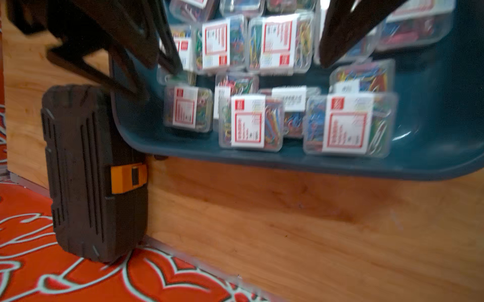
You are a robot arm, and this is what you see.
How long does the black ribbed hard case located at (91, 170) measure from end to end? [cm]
24.4 centimeters
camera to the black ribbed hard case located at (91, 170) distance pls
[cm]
23.9 centimeters
